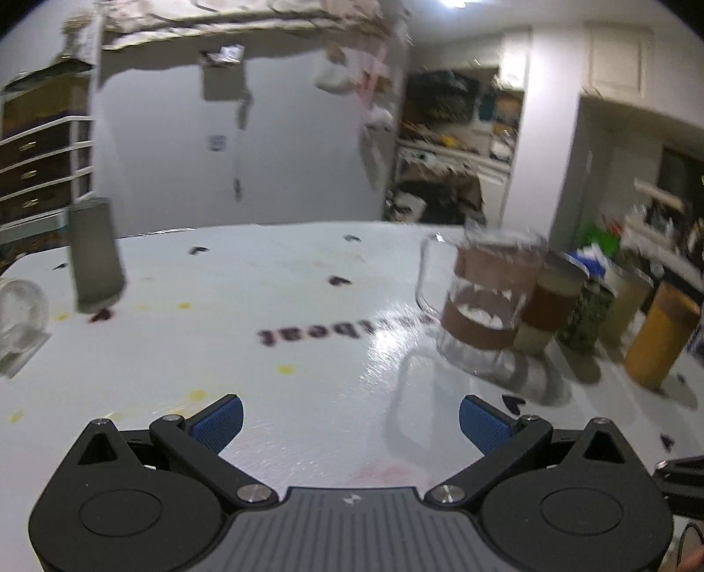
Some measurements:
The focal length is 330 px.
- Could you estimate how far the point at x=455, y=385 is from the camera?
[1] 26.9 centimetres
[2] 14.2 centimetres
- 1
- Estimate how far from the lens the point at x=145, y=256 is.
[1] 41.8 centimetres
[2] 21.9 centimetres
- 1
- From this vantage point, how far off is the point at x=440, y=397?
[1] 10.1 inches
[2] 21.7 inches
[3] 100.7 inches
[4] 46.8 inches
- 1
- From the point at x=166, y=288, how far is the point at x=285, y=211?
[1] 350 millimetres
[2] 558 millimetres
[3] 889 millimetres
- 3
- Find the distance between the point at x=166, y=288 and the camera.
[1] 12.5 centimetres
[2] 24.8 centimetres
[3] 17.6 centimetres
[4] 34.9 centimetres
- 4
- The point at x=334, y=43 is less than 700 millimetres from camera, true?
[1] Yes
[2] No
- 2
